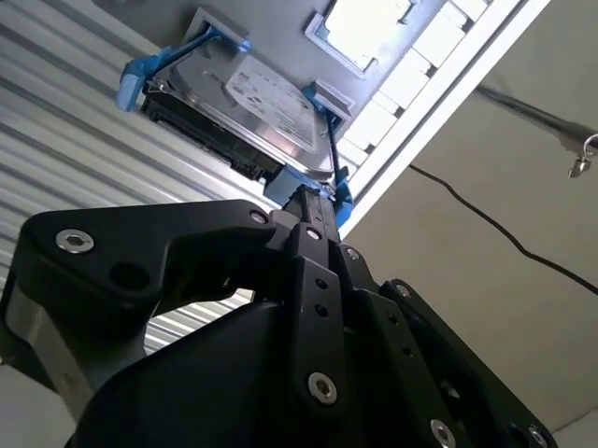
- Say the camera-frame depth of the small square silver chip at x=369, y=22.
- 26.6 centimeters.
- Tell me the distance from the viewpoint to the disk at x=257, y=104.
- 19.8 centimeters.
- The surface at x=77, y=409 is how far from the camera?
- 6.5 centimeters.
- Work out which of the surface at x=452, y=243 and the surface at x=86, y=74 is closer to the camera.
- The surface at x=86, y=74.
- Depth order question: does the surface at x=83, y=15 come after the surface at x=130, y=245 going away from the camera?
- Yes.
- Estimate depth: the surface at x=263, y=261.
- 11.2 centimeters.
